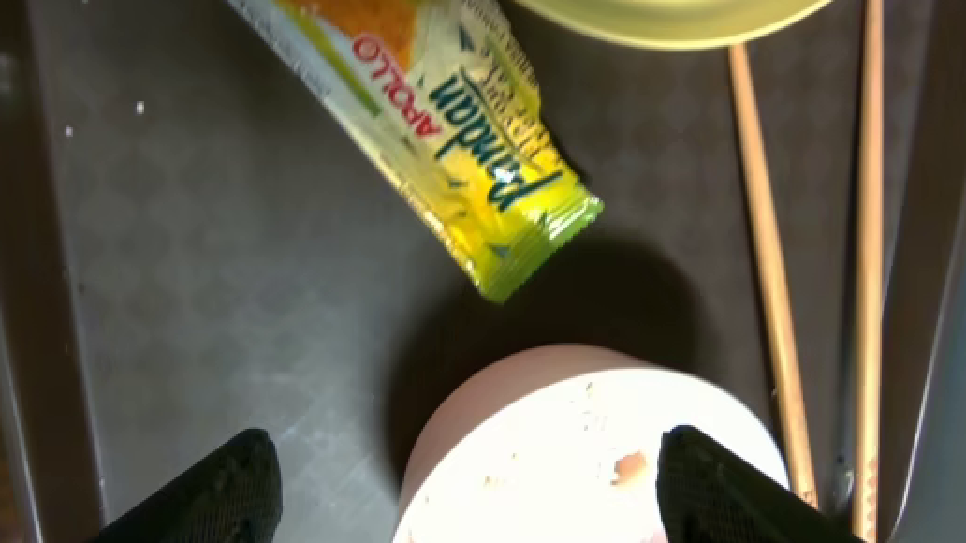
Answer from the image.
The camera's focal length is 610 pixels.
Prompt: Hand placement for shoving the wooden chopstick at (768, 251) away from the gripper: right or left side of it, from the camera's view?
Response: left

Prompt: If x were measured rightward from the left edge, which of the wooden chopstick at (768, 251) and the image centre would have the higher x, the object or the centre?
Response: the object

